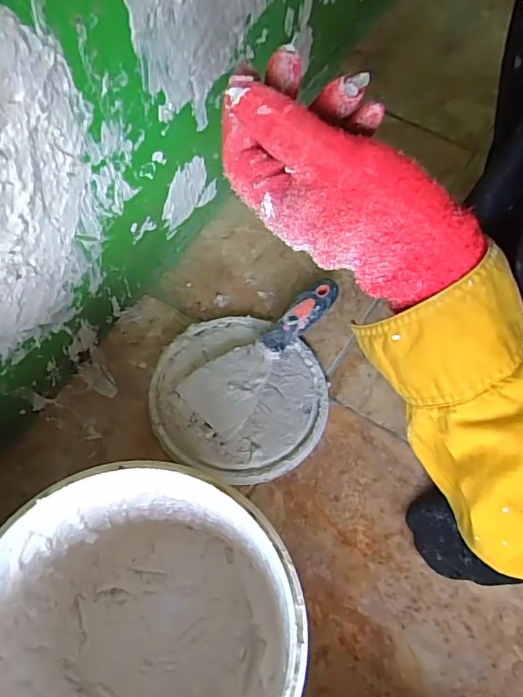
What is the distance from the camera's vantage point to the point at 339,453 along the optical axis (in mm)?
503

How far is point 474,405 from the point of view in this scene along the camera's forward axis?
0.865ft

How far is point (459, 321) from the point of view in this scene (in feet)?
0.82

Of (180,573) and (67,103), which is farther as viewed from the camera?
(180,573)

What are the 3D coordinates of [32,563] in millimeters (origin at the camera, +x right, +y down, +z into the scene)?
(-148, 139, 316)

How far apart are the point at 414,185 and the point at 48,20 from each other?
0.27 metres

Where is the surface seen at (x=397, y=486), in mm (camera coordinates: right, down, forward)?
(130, 133, 488)

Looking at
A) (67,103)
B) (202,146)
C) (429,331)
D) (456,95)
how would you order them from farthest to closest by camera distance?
(456,95) > (202,146) > (67,103) > (429,331)

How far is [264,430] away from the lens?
1.629 ft

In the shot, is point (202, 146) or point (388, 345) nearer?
point (388, 345)

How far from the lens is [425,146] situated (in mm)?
722

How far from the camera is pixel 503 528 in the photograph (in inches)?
10.64

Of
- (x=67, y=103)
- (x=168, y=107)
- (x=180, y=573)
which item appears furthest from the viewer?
(x=168, y=107)

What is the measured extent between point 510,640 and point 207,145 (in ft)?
1.84

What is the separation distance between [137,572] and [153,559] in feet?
0.06

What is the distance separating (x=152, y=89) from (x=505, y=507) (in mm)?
420

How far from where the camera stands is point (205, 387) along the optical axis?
507mm

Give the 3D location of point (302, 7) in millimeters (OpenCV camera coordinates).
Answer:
(45, -389, 636)

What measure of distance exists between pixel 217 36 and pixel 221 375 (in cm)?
31.6

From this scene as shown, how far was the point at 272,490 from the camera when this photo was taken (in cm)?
48.2

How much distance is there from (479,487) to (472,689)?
0.26 metres

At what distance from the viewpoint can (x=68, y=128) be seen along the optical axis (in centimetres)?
39.6

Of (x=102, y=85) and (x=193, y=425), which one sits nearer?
(x=102, y=85)
